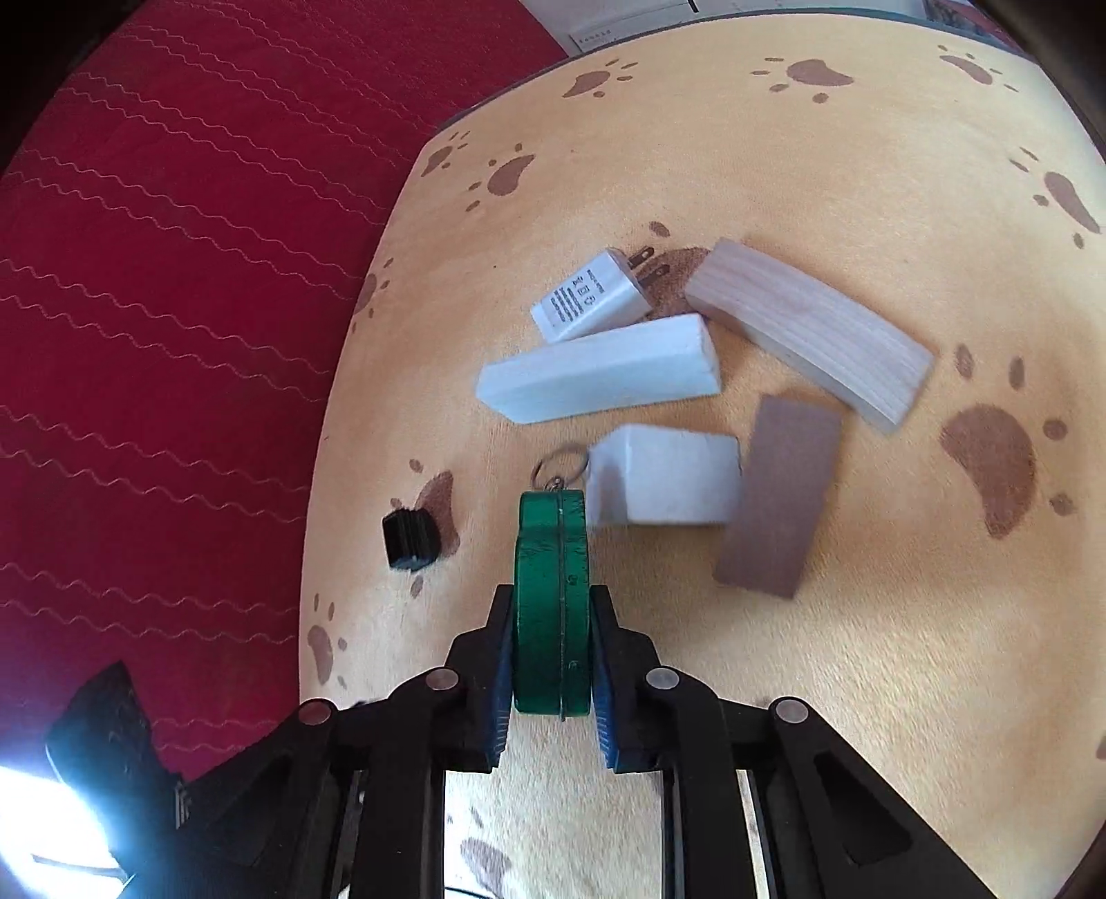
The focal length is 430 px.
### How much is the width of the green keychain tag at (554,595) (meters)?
Close to 0.019 m.

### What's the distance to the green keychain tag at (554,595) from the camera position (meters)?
The green keychain tag at (554,595) sits about 0.103 m away.

